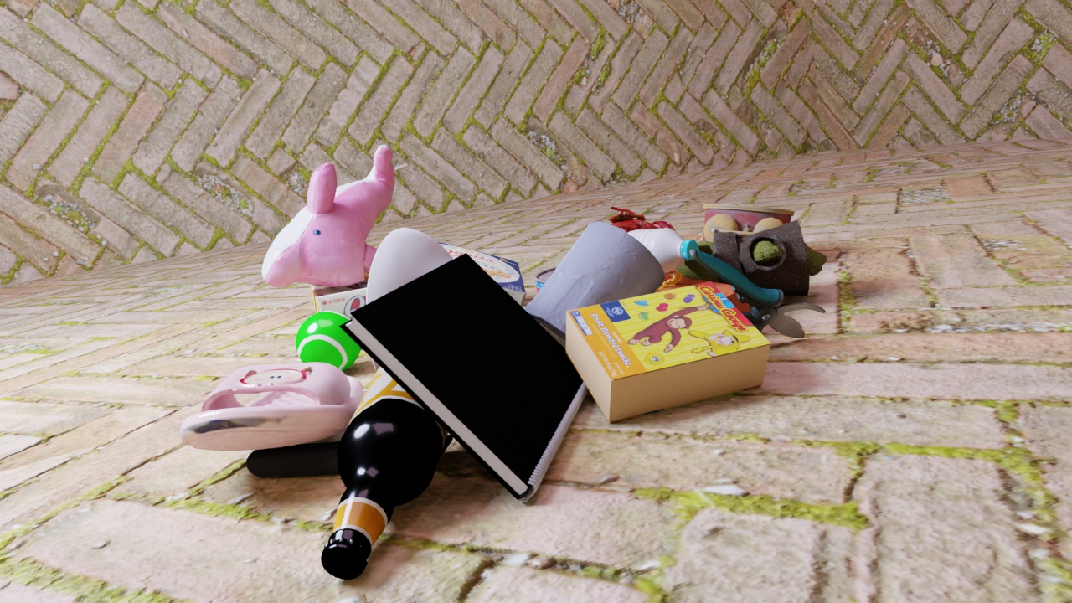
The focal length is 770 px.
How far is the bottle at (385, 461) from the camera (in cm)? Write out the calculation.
Edges: (415, 400), (326, 571)
Actual size ≈ 11.6 cm
Size in pixels = sqrt((415 - 326)^2 + (571 - 400)^2) = 193 px
Distance from the camera = focal length * actual size / size in pixels = 770 * 11.6 / 193 = 46.3 cm
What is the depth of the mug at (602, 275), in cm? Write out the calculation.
Edges: (636, 239), (558, 339)
Actual size ≈ 11.5 cm
Size in pixels = sqrt((636 - 558)^2 + (339 - 239)^2) = 127 px
Distance from the camera = focal length * actual size / size in pixels = 770 * 11.5 / 127 = 69.7 cm
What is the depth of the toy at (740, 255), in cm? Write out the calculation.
Edges: (698, 242), (821, 268)
Actual size ≈ 13.6 cm
Size in pixels = sqrt((821 - 698)^2 + (268 - 242)^2) = 126 px
Distance from the camera = focal length * actual size / size in pixels = 770 * 13.6 / 126 = 83.1 cm
